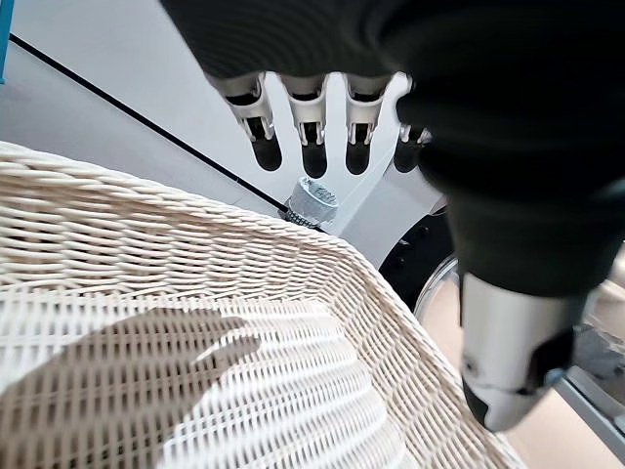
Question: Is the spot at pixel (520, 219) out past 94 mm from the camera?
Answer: nope

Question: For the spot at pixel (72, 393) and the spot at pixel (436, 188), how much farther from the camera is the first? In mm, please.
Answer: about 83 mm

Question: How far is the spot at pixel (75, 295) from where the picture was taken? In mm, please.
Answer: about 187 mm

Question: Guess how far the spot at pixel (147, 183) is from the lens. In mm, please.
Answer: about 188 mm

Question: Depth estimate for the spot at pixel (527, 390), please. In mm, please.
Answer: about 72 mm

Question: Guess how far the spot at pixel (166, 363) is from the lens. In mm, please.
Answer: about 189 mm

